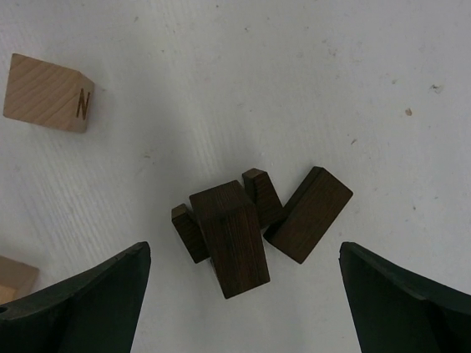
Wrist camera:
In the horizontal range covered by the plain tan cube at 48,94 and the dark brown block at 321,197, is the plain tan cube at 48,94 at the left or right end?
left
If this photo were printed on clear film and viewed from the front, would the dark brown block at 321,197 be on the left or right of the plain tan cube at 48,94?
right
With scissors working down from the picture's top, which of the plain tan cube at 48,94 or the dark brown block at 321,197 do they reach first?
the plain tan cube
